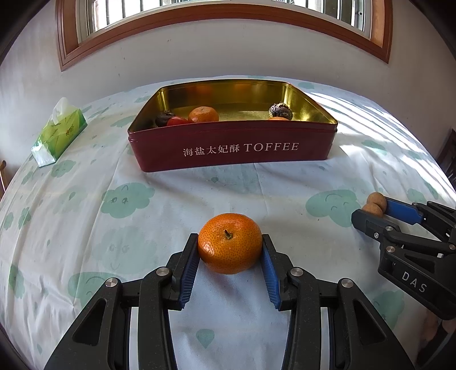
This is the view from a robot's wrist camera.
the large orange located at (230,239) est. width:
4 centimeters
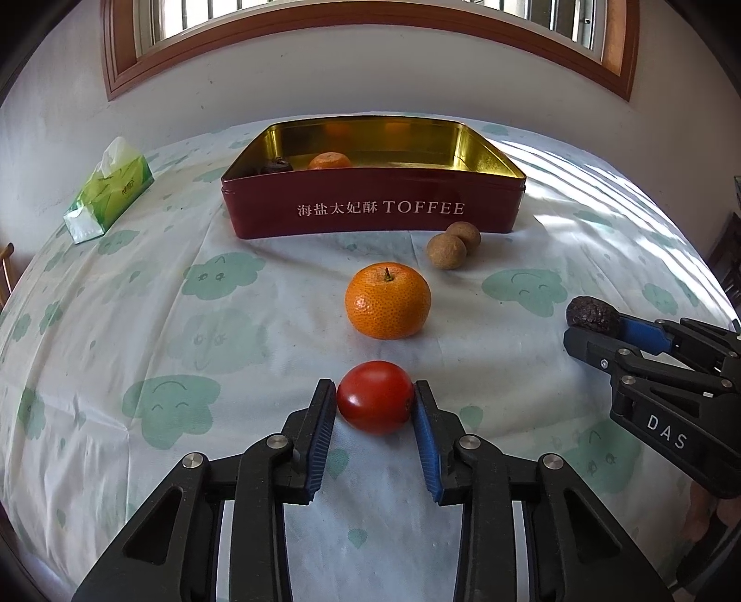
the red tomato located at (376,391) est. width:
3 centimeters
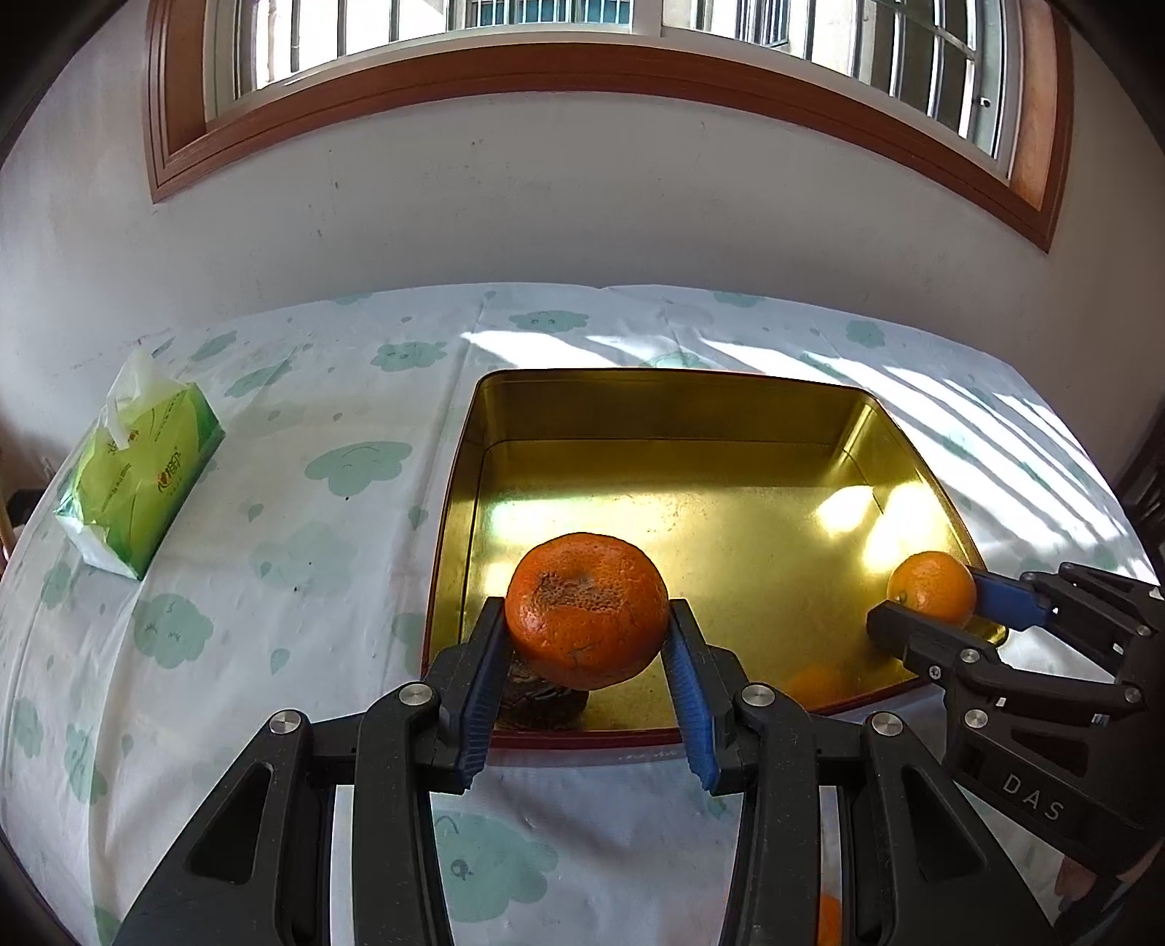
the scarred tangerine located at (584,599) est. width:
4 centimeters
